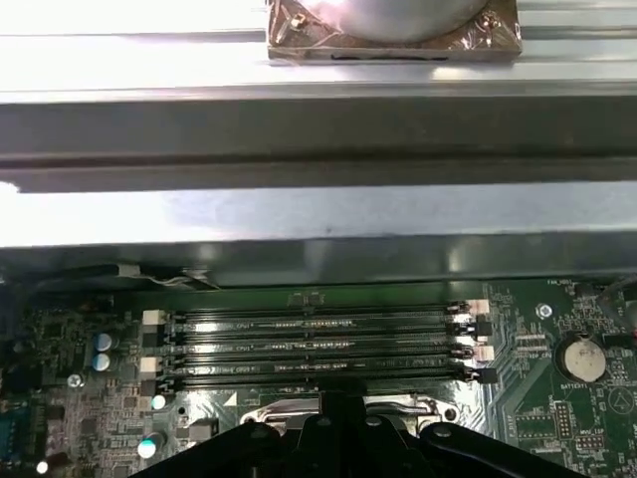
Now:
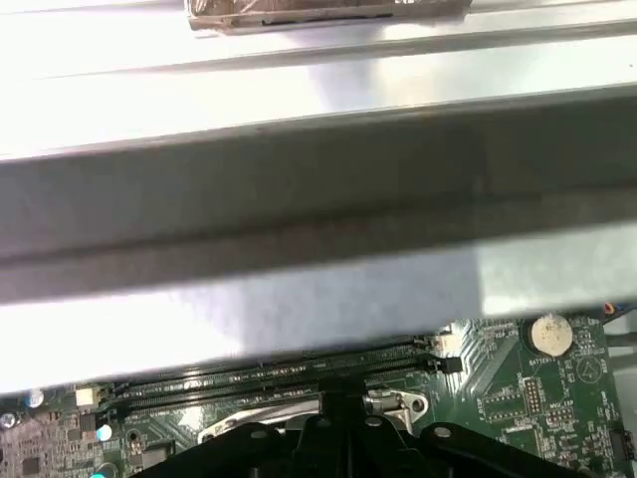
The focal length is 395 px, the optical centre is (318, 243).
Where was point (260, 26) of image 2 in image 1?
[329, 59]
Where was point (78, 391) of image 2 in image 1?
[143, 359]
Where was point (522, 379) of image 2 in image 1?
[553, 402]
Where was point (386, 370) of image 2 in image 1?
[422, 376]
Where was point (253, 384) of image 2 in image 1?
[296, 375]
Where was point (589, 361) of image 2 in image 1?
[621, 393]
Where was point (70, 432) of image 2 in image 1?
[126, 399]
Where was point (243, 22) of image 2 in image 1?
[314, 55]
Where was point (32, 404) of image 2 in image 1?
[99, 368]
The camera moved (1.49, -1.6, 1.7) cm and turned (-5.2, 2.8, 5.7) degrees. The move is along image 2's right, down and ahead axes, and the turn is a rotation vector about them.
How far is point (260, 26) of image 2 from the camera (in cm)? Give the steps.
Same point in image 1: (329, 59)
Lens distortion: small
With the camera's turn undone = (329, 59) rotated by (5.2, -2.8, -5.7) degrees = (289, 14)
Parallax in x = 289 - 260 = 29 px
Pixels from centre = 289 - 318 = -29 px
Depth = (focal length · move right - pixels from centre · move ahead) / parallax = (395 · 1.49 - (-29) · 1.7) / 29 = (588.55 - (-49.3)) / 29 = 637.85 / 29 = 22.0 cm
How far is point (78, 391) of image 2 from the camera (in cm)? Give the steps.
Same point in image 1: (143, 359)
Lens distortion: small
With the camera's turn undone = (143, 359) rotated by (5.2, -2.8, -5.7) degrees = (135, 341)
Parallax in x = 135 - 78 = 57 px
Pixels from centre = 135 - 318 = -183 px
Depth = (focal length · move right - pixels from centre · move ahead) / parallax = (395 · 1.49 - (-183) · 1.7) / 57 = (588.55 - (-311.1)) / 57 = 899.65 / 57 = 15.8 cm
